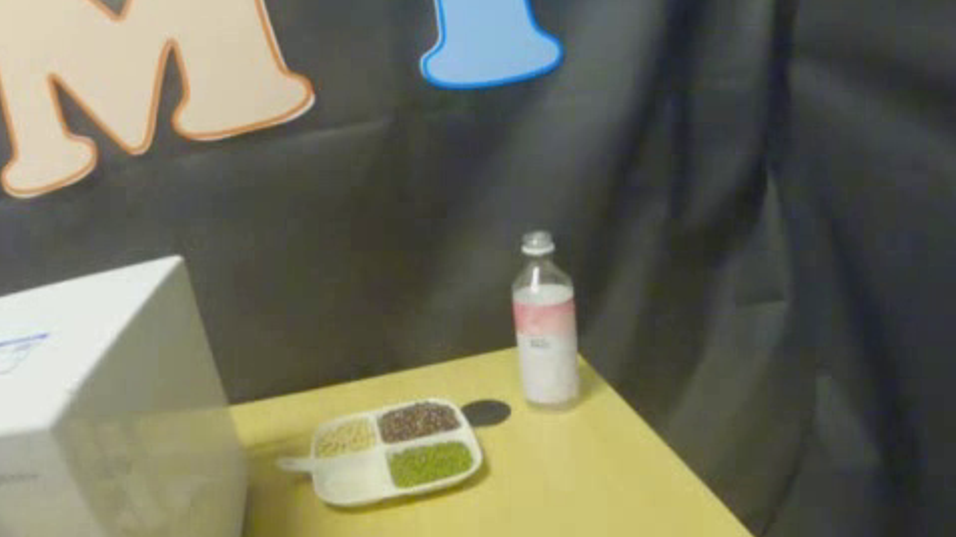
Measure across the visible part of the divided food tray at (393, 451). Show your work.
Actual size ≈ 16.8 cm
Edge pixels: (308, 470), (477, 437)
Size in pixels = sqrt((477 - 308)^2 + (470 - 437)^2) = 172 px
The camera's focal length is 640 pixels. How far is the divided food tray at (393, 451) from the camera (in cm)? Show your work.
Distance from the camera = focal length * actual size / size in pixels = 640 * 16.8 / 172 = 62.5 cm
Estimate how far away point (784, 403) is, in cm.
79.7
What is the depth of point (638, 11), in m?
0.599
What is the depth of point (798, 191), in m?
0.684
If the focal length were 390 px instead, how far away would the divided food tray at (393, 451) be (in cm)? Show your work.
Distance from the camera = focal length * actual size / size in pixels = 390 * 16.8 / 172 = 38.1 cm
